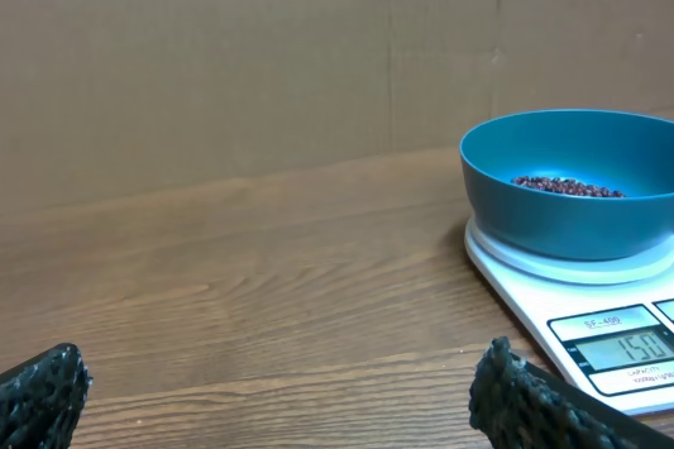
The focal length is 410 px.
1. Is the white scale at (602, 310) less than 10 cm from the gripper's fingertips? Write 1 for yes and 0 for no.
0
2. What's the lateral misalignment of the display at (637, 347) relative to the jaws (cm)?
Right by 22.0 cm
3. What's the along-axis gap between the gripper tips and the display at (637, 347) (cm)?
12.4 cm
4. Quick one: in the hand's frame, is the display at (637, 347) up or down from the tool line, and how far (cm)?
Down by 11.0 cm
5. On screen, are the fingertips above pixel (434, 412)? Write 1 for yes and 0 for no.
1
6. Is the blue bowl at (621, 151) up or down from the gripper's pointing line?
Down
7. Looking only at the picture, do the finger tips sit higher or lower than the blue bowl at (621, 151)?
Lower
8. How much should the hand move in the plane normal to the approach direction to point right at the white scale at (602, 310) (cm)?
Right by 21.4 cm, down by 10.3 cm
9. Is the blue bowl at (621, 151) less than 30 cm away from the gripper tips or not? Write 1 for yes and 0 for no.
0
